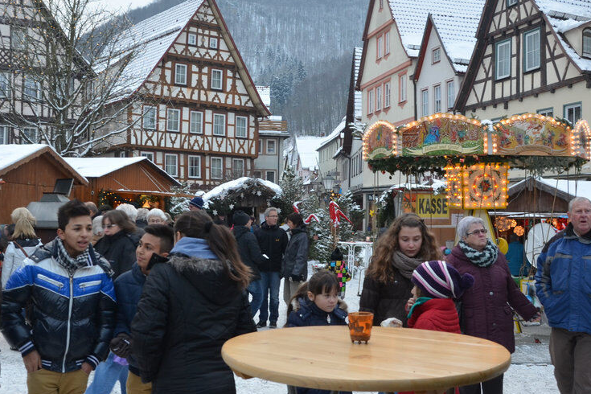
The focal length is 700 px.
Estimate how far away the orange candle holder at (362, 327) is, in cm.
346.3
